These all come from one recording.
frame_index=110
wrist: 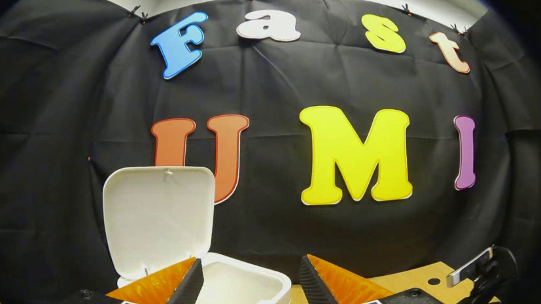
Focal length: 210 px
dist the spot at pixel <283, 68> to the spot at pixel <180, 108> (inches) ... 13.6
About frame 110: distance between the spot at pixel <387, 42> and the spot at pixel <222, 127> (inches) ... 26.8
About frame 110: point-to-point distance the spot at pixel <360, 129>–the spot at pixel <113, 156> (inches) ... 29.4
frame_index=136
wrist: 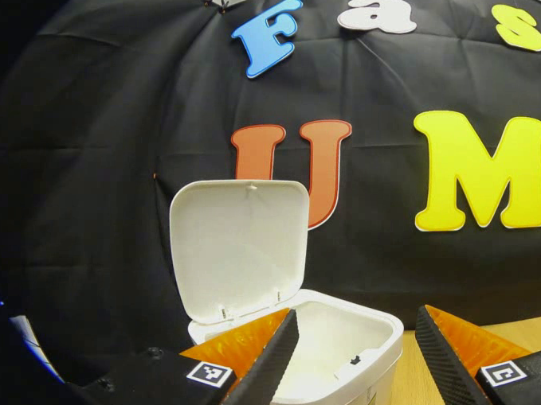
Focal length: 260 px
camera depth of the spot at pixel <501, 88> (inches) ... 13.5
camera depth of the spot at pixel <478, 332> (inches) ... 2.8
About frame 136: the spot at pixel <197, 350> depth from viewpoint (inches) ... 3.8
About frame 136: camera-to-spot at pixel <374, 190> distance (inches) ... 19.4
